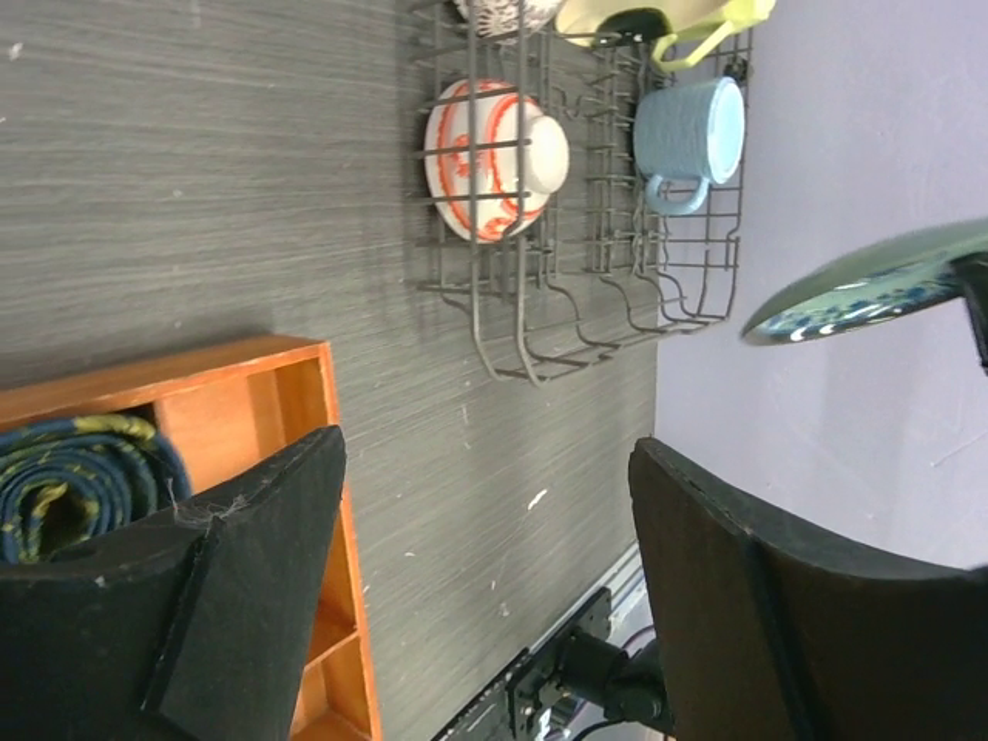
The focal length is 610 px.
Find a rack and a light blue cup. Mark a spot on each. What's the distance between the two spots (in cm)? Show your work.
Rack: at (609, 277), depth ≈ 64.2 cm
Light blue cup: at (690, 124), depth ≈ 59.0 cm
Gap in the image plane ≈ 16.0 cm
Depth gap = 64.2 − 59.0 = 5.2 cm
Distance = √(gap in the image plane² + depth gap²) = √(16.0² + 5.2²) = 16.8 cm
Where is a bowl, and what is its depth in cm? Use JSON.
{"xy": [547, 150], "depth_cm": 40.1}
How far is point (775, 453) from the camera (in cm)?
77.6
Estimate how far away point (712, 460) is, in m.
0.830
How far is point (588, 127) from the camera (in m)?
0.575
